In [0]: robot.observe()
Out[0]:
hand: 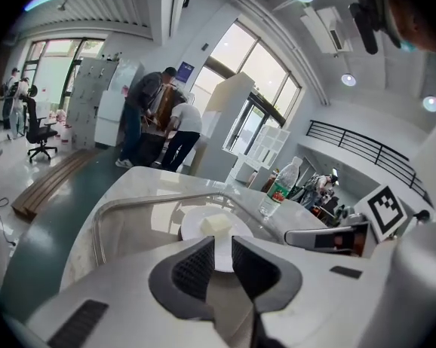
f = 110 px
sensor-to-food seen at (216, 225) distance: 19 centimetres
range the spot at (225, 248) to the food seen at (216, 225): 5 centimetres
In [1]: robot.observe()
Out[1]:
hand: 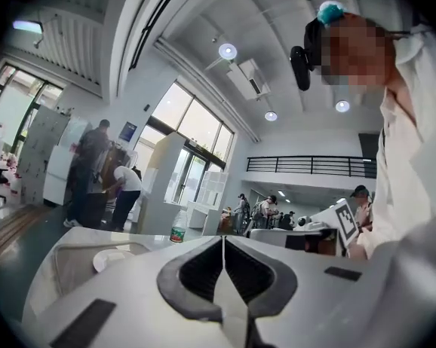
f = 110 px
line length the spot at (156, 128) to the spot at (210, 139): 210 centimetres
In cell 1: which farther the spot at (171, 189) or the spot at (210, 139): The spot at (210, 139)
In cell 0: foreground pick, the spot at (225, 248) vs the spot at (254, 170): The spot at (225, 248)
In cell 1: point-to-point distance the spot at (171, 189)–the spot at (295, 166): 474 centimetres
